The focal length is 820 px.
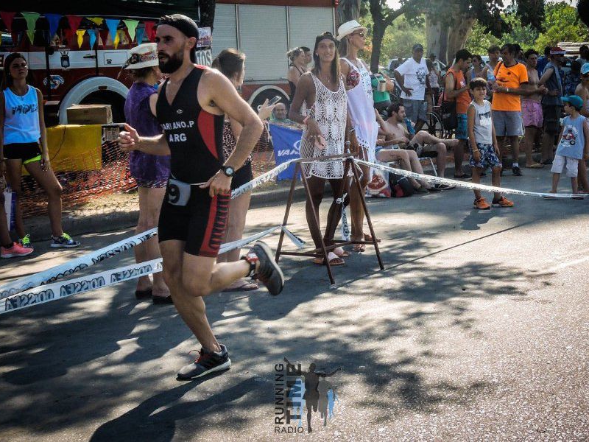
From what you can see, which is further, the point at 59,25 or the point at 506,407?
the point at 59,25

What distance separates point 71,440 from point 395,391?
1688mm

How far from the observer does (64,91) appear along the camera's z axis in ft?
45.5

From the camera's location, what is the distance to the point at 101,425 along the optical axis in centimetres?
417

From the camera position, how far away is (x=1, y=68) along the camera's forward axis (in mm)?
12837

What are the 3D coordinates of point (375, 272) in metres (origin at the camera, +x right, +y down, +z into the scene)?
(0.73, 0.46, 7.35)

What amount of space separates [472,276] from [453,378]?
2520 mm

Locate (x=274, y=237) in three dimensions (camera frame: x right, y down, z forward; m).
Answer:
(-0.22, 0.18, 9.11)

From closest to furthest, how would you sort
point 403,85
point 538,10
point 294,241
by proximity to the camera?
point 294,241 → point 403,85 → point 538,10

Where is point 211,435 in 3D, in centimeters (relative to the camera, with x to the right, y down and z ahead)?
(-40, 103, 398)

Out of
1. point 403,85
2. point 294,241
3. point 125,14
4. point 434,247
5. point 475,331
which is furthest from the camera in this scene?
point 403,85

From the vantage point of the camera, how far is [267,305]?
6.40m

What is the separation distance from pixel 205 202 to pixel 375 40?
29950 millimetres

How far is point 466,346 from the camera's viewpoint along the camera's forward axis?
16.8 ft

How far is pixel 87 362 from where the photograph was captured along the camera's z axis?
5.21 meters

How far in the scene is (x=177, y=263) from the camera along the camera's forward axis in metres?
4.64

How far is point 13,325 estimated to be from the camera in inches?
243

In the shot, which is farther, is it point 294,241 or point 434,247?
point 434,247

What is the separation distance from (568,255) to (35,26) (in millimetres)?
9119

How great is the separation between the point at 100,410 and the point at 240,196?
2.80m

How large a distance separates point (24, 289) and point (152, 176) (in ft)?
5.76

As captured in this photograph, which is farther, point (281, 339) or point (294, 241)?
point (294, 241)

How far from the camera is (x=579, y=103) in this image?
36.3ft
